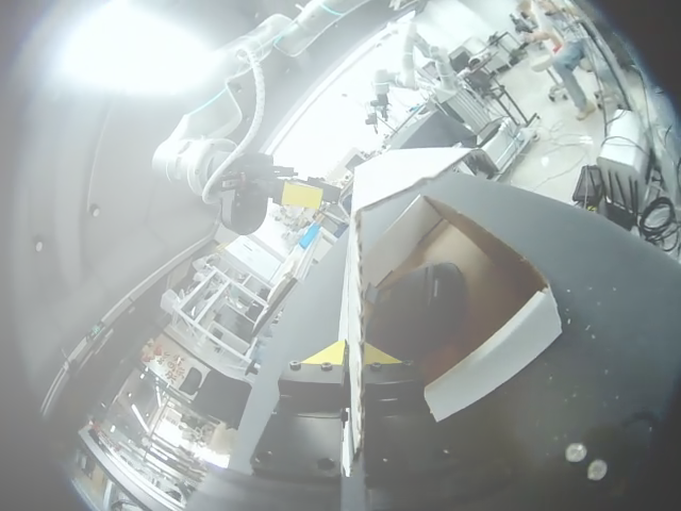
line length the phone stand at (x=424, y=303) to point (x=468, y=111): 1.92 m
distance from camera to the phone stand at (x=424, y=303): 0.17 m
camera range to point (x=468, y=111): 1.31 m
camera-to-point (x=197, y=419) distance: 2.19 m
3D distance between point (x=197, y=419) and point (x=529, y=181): 4.73 m
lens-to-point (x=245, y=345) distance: 2.61 m
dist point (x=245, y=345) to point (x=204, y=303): 0.85 m
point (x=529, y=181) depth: 1.05 m
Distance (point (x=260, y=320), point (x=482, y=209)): 1.74 m
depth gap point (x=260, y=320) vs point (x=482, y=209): 1.43 m
